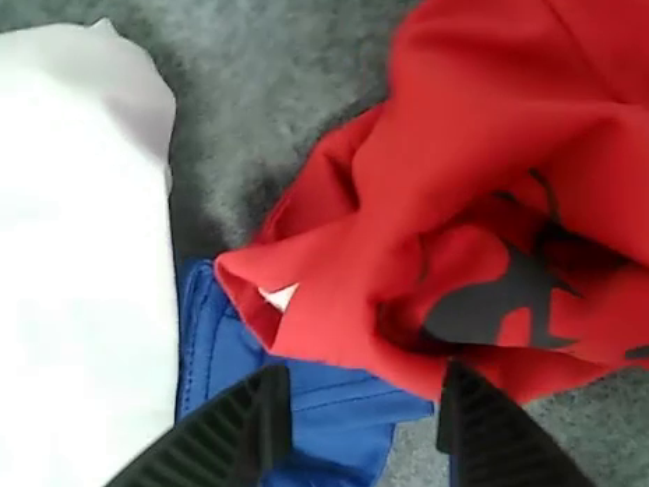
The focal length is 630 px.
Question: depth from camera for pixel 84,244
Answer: 18.9 cm from the camera.

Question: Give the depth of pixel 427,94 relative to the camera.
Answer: Close to 19.7 cm.

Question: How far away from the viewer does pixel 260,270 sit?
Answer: About 20.3 cm from the camera.

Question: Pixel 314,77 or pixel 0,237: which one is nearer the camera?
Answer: The nearer one is pixel 0,237.

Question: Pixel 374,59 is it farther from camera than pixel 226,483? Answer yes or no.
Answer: Yes.

